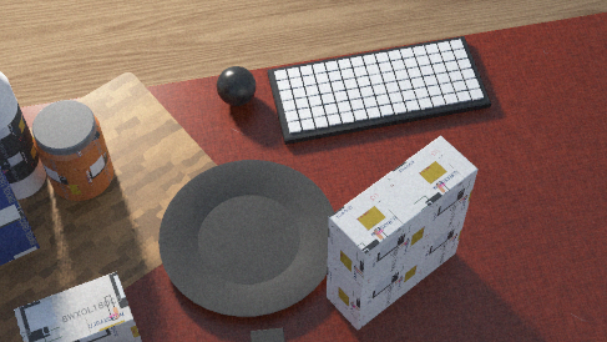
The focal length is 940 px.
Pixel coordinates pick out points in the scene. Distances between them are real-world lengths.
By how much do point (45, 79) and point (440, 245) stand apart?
4.761 ft

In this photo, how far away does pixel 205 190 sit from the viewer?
4.160 ft

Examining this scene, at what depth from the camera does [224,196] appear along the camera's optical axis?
126.9cm

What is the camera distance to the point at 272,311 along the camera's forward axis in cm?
116.5

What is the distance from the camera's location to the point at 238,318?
1.18 meters

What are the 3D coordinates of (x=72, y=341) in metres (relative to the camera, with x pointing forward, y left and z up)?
(1.087, 0.266, -0.196)

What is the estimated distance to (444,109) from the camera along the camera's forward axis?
4.388 ft

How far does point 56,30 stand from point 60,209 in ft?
4.11

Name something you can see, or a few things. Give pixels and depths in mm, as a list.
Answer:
- ball [236,85]: 1317 mm
- plate [246,237]: 1236 mm

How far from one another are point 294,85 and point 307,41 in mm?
1046

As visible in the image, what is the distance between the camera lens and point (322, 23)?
95.24 inches

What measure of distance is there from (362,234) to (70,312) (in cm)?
36.3

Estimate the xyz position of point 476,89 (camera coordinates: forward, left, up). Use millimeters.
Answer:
(1353, -248, 117)

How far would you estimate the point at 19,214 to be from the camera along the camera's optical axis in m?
1.16

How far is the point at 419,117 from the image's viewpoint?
1.34 meters
